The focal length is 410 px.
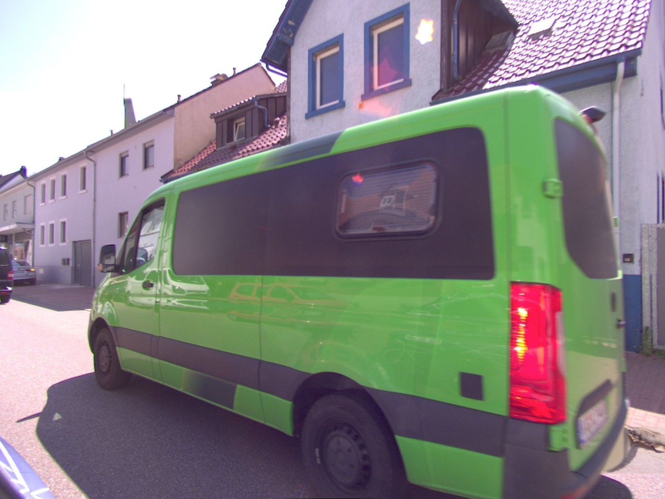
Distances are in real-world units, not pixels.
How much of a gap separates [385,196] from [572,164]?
2.96 feet

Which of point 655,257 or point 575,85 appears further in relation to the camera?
point 575,85

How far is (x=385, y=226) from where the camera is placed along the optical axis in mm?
2202

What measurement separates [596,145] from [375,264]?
1.09m

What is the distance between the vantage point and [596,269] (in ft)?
5.22

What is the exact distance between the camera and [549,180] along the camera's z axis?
1.81 metres

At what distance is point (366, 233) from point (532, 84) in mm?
1057

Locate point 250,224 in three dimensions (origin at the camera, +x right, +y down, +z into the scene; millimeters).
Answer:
(-604, -177, 3072)

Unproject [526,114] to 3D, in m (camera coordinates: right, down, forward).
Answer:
(0.86, -0.58, 1.83)

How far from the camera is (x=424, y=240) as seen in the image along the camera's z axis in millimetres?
2093

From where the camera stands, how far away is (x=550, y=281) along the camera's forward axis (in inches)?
66.1

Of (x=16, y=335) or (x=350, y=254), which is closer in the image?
(x=350, y=254)

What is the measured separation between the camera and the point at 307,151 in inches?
109

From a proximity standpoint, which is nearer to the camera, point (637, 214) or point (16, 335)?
point (637, 214)

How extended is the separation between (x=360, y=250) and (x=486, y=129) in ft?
2.99

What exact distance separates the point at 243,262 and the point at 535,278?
2068 mm

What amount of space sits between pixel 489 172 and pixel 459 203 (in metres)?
0.19

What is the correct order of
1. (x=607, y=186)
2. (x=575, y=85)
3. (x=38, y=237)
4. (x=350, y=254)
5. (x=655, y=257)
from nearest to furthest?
(x=655, y=257) < (x=607, y=186) < (x=575, y=85) < (x=350, y=254) < (x=38, y=237)

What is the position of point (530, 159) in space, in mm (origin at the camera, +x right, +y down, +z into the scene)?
(906, -400, 1888)

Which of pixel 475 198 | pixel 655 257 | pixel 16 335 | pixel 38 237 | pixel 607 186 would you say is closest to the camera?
pixel 655 257

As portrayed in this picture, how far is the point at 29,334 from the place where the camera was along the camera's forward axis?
8.23 meters

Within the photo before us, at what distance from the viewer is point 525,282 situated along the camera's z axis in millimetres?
1733

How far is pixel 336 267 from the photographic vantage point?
96.8 inches
